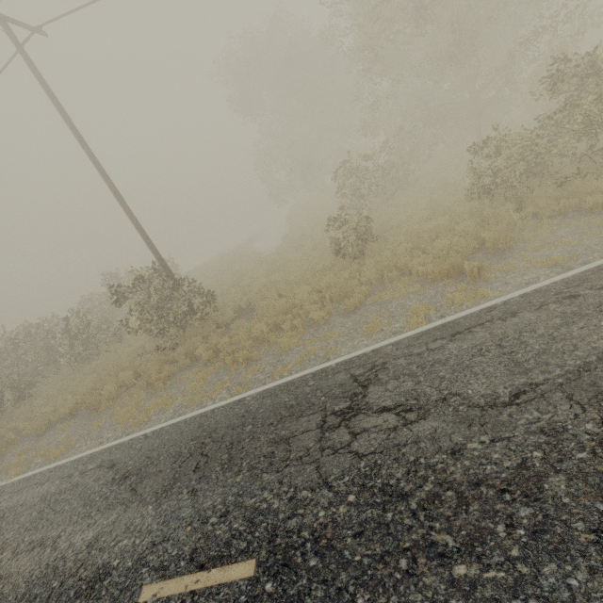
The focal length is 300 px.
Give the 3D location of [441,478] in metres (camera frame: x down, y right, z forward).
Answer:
(2.15, 1.70, 3.66)

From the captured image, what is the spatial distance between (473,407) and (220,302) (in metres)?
12.3

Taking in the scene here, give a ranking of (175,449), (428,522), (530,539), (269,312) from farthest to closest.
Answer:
(269,312), (175,449), (428,522), (530,539)

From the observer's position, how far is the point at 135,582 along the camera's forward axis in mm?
4262

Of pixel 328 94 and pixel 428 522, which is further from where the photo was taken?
pixel 328 94

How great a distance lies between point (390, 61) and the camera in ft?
55.4

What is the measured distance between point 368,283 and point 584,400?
680 cm

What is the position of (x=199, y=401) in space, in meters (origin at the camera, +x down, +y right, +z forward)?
(2.70, -2.75, 8.12)

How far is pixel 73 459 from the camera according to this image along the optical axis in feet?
27.2

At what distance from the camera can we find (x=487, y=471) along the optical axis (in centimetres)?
351

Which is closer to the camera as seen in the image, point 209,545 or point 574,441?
point 574,441

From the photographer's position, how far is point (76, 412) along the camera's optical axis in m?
11.6

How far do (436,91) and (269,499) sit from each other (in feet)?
88.4

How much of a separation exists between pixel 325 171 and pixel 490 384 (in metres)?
30.2

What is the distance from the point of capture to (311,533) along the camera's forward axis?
3.78 meters

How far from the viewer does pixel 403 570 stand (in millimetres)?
3084

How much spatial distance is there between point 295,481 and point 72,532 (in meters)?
4.71

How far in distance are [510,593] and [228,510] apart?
3.60m

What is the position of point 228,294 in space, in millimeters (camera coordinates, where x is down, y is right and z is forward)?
(-363, -3750, 15484)

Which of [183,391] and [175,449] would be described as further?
[183,391]

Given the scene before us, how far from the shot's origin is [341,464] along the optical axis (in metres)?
4.43

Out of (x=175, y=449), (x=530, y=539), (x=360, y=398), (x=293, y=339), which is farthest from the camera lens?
(x=293, y=339)

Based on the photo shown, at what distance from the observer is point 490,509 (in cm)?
319
